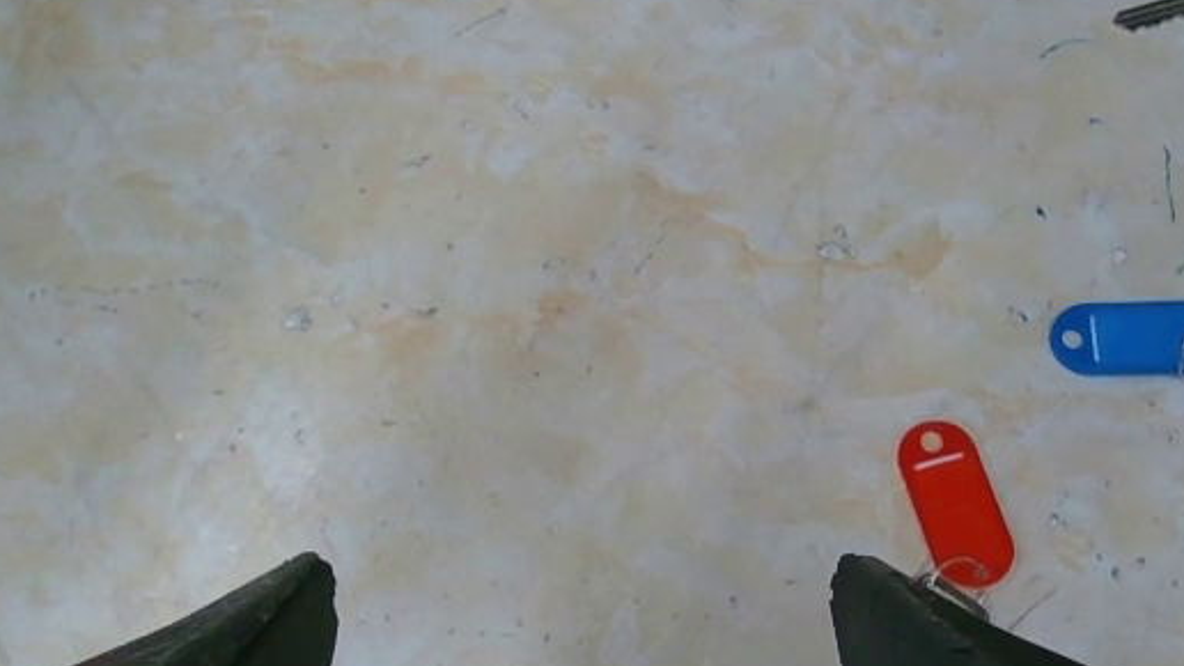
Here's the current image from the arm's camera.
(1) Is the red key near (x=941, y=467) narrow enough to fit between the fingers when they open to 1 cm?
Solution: Nope.
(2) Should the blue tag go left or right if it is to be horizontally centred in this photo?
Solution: Left.
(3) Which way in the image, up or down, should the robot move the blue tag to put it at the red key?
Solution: Down.
